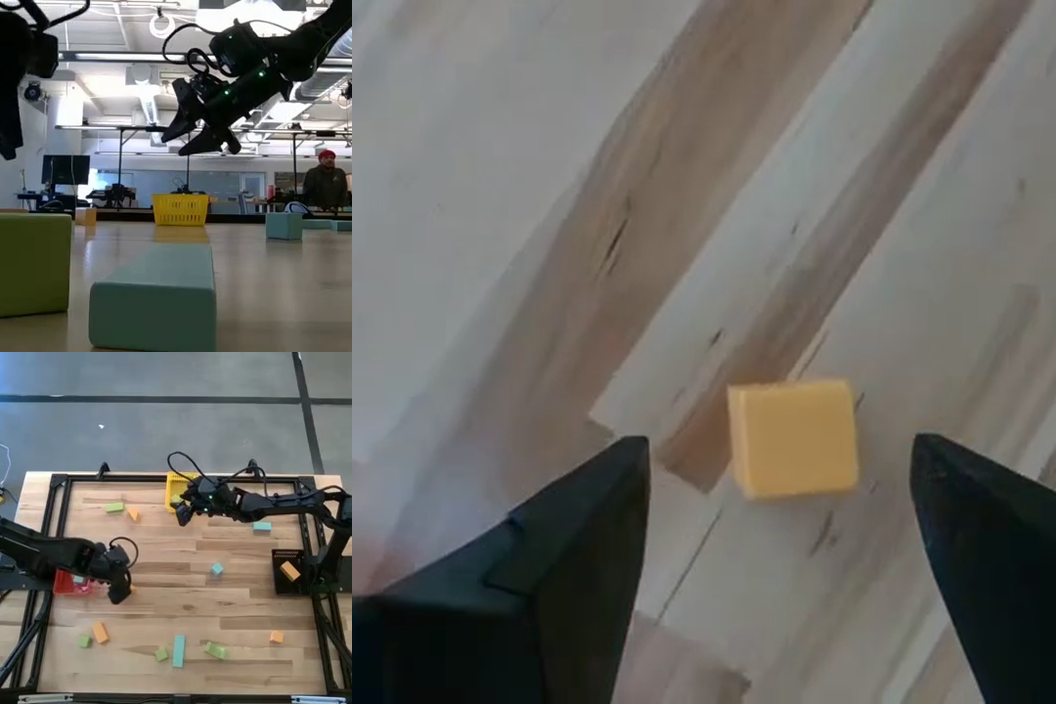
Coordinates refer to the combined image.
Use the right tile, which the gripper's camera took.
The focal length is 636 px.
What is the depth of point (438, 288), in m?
0.19
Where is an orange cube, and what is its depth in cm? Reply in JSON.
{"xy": [790, 438], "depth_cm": 16.8}
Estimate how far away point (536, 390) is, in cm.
19.0
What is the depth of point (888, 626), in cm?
20.1
